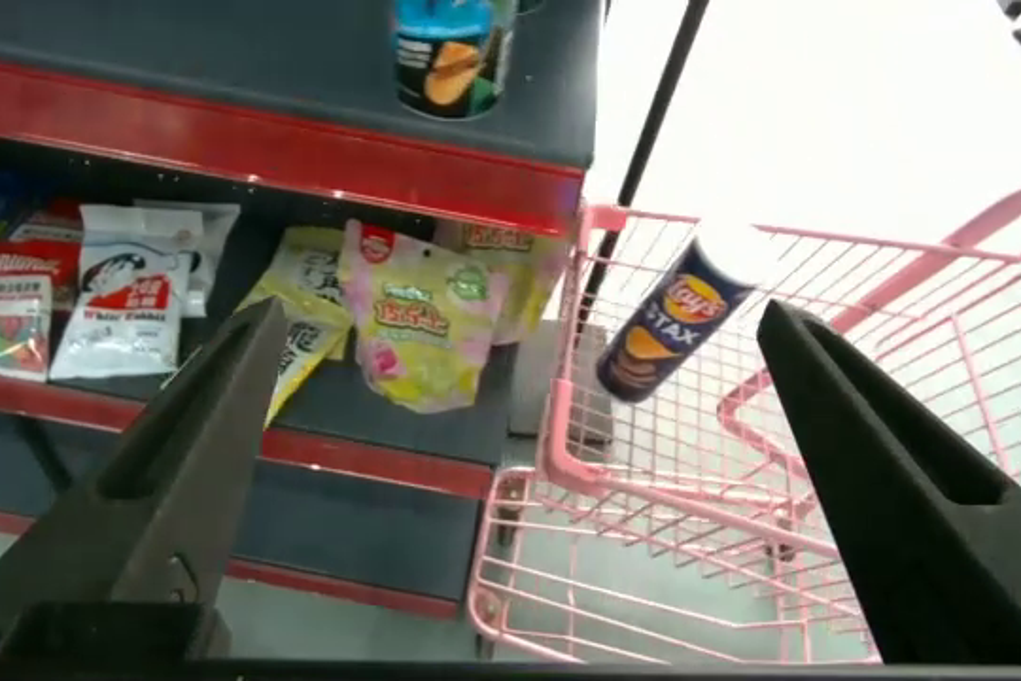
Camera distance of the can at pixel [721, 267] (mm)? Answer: Approx. 481mm.
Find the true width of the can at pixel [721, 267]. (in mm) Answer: Approx. 61mm.
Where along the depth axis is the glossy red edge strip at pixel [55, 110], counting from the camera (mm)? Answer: Approx. 349mm.
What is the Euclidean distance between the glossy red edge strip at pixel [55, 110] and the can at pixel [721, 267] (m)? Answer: Approx. 0.455m.
